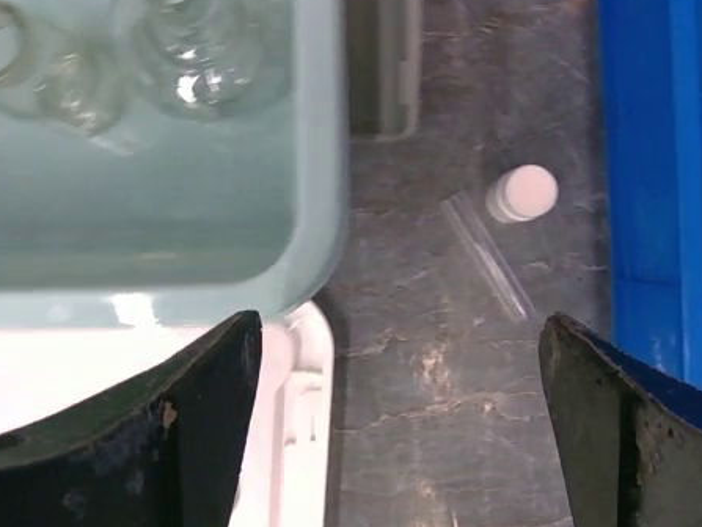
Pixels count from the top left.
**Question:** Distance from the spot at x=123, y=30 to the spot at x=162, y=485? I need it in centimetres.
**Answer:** 23.4 cm.

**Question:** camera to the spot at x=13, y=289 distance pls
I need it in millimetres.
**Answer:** 177 mm.

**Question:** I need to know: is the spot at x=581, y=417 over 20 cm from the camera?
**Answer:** No.

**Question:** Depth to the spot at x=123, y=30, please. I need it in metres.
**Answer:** 0.273 m.

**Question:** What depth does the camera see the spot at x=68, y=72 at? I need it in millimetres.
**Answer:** 316 mm.

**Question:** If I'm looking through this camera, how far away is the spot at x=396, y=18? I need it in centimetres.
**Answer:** 18.3 cm.

